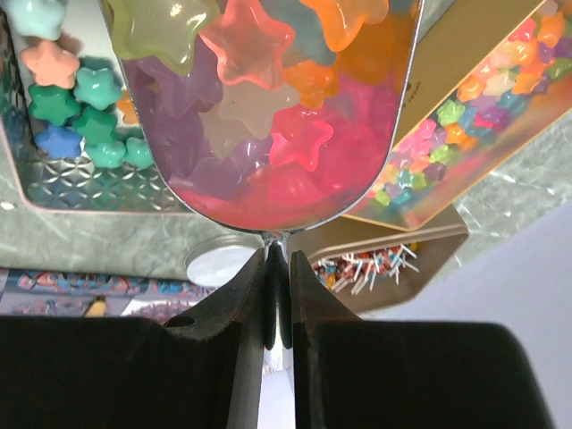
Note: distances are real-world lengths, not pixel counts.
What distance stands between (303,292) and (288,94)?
0.195ft

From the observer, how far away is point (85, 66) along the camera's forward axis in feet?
0.606

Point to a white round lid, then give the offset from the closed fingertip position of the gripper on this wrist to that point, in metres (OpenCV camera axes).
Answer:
(218, 261), offset (-0.072, 0.032, 0.215)

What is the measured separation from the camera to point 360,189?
0.397 feet

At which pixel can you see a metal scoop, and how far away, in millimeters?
(268, 192), 119 millimeters

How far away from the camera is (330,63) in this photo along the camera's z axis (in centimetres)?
10.6

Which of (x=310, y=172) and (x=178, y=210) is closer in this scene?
(x=310, y=172)

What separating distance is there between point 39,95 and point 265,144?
0.140 metres

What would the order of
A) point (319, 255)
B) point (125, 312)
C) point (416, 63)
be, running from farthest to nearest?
point (125, 312), point (319, 255), point (416, 63)

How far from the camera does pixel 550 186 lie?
0.464m

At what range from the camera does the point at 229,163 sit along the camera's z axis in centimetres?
11.5

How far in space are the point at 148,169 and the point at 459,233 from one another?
0.989 feet

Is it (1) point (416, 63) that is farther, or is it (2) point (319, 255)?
(2) point (319, 255)

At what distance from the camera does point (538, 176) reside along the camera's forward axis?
0.433 metres

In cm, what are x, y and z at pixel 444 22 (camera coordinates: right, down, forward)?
(9.2, -11.5, 21.1)

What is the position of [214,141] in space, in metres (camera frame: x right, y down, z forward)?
(-0.025, -0.023, 0.112)

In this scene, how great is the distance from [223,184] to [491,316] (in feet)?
2.034

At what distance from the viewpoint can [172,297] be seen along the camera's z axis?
16.35 inches

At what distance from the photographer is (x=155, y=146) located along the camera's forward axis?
0.372 ft
